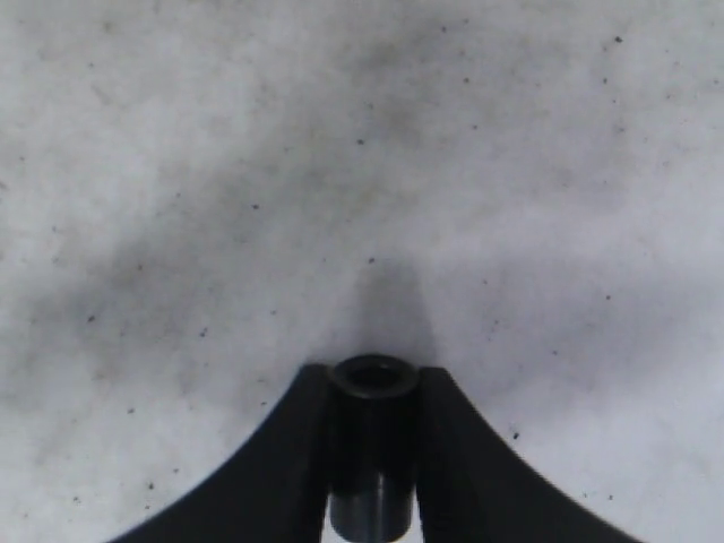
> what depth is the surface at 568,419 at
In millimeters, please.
about 136 millimeters
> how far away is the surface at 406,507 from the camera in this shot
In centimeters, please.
about 11.1 centimeters
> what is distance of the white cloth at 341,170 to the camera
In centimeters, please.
about 11.2 centimeters
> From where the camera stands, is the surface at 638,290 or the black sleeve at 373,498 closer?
the black sleeve at 373,498
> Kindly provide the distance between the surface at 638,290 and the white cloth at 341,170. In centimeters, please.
about 7.4 centimeters
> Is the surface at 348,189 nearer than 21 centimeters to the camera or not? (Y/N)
Y
